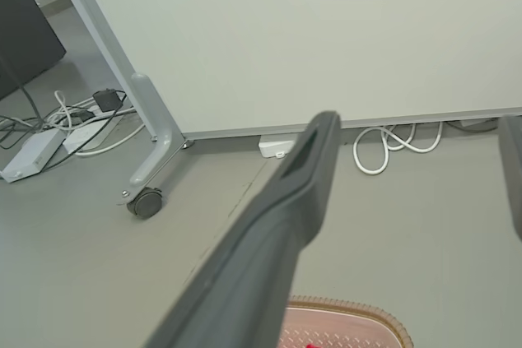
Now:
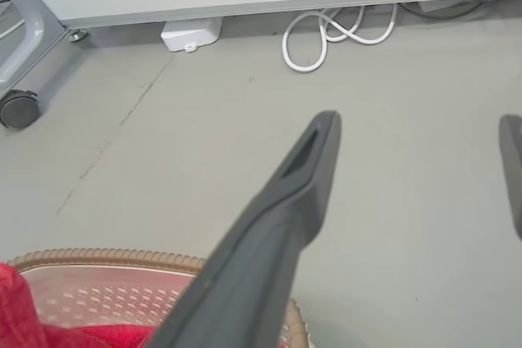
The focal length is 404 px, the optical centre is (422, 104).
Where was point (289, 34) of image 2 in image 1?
[357, 144]
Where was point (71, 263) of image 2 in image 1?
hidden
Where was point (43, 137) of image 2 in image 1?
[164, 226]
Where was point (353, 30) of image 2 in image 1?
[408, 141]
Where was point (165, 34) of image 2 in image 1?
[262, 144]
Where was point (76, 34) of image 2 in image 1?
[188, 143]
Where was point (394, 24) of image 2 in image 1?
[441, 136]
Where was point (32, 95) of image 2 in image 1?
[158, 191]
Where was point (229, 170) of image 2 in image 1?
[318, 252]
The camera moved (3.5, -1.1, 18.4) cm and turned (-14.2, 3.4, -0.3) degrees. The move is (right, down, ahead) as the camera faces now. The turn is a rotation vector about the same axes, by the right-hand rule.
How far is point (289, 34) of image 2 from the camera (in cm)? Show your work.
In image 1: (357, 144)
Lens distortion: small
Corrected for the turn = (357, 144) rotated by (14.2, -3.4, 0.3) degrees = (332, 43)
Shift in x = 332 - 289 = 43 px
Pixels from centre = 332 - 422 = -90 px
Depth = (focal length · move right - pixels from centre · move ahead) / shift = (404 · 3.5 - (-90) · 18.4) / 43 = (1414 - (-1656)) / 43 = 3070 / 43 = 71.4 cm
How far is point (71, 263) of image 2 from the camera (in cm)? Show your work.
In image 1: hidden, so can't triangulate
Depth ≈ 29.8 cm
